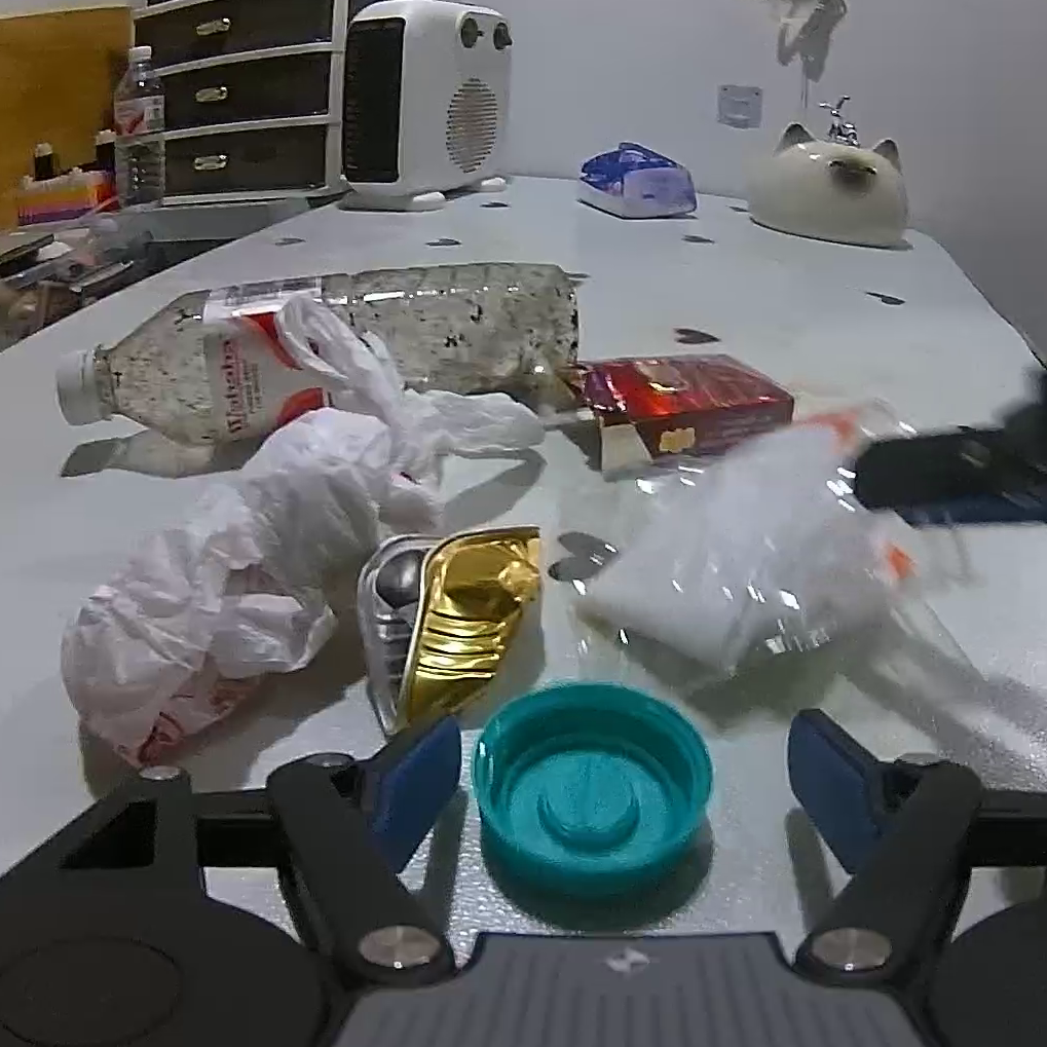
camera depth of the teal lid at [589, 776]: 15.3 cm
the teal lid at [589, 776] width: 4.7 cm
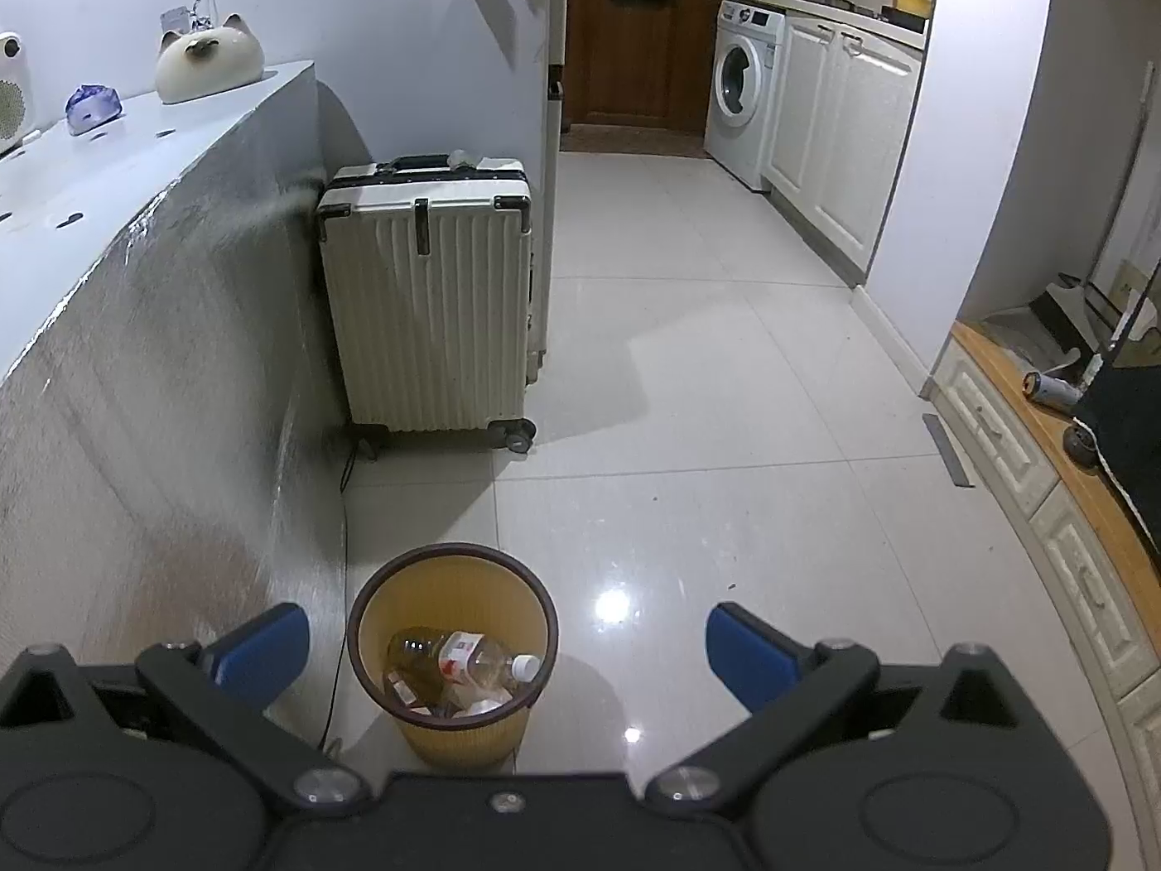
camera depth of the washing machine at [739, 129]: 234.6 cm
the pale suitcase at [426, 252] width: 34.2 cm
